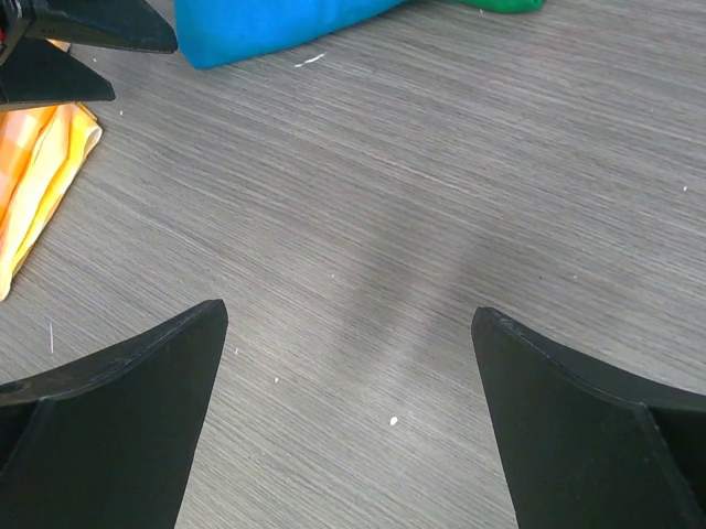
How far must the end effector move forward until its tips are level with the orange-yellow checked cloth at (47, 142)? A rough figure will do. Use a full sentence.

Ignoring sideways offset, the orange-yellow checked cloth at (47, 142) is ahead of the fingertips along the gripper's pointing direction by 21 centimeters.

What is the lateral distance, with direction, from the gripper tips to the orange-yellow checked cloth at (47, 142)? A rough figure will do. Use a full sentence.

Relative to the jaws, the side-to-side position of the orange-yellow checked cloth at (47, 142) is 24 centimeters left.

